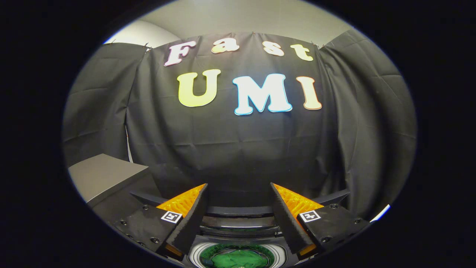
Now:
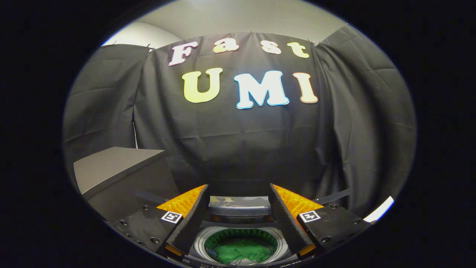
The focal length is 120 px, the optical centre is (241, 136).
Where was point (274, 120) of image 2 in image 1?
[274, 128]
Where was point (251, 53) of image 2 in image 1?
[252, 54]
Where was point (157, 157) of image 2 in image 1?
[141, 176]
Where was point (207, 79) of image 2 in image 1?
[204, 81]
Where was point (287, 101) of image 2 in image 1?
[289, 107]
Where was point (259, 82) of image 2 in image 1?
[260, 86]
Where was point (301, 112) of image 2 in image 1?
[303, 120]
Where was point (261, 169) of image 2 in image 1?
[259, 180]
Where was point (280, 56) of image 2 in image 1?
[282, 58]
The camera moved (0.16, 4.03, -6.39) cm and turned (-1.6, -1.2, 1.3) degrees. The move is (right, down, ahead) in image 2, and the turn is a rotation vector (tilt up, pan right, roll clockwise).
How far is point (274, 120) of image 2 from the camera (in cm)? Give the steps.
In image 1: (274, 128)
Lens distortion: small
Corrected for the turn = (274, 128) rotated by (1.6, 1.2, -1.3) degrees = (277, 124)
Parallax in y = 124 - 120 = 4 px, too small to triangulate
Estimated depth ~ 77.6 cm
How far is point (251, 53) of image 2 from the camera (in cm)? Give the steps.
In image 1: (252, 54)
Lens distortion: too large to triangulate
Estimated depth ~ 74.0 cm
